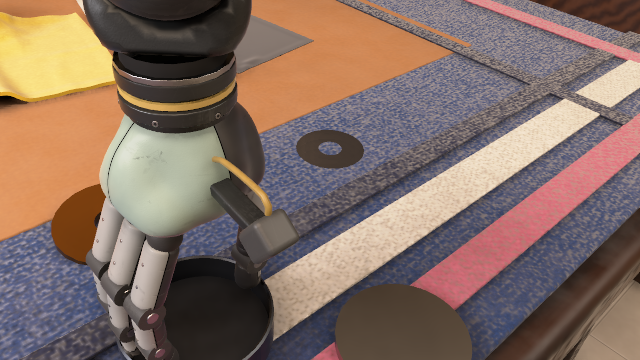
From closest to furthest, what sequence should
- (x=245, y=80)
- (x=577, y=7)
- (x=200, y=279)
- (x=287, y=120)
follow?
(x=200, y=279), (x=287, y=120), (x=245, y=80), (x=577, y=7)

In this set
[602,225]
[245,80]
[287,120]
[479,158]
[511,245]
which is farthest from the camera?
[245,80]

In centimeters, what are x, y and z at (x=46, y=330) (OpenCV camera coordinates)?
(-20.1, 11.1, 40.5)

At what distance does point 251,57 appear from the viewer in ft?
2.538

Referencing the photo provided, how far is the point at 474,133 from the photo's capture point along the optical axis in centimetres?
64.5

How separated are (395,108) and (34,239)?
427 millimetres

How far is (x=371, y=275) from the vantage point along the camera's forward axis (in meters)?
0.466

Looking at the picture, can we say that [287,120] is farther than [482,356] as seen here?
Yes

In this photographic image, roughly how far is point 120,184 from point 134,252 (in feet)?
0.163

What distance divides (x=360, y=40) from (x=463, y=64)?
16.0 cm

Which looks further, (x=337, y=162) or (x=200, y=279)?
(x=337, y=162)

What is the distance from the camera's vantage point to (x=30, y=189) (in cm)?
52.5

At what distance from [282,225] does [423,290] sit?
0.225 metres

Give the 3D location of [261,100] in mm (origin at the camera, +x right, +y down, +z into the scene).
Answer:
(-73, -99, 683)

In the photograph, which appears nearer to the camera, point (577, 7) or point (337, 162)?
point (337, 162)

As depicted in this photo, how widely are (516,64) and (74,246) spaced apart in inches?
25.53

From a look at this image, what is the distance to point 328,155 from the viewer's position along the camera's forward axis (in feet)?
1.973

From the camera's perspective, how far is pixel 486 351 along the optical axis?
1.355ft

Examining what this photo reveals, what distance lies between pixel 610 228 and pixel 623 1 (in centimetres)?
92.4

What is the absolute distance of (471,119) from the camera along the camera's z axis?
670mm

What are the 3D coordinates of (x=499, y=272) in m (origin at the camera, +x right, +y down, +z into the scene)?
(0.154, 0.079, 0.473)

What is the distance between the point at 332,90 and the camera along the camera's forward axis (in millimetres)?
714

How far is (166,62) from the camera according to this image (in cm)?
30.4
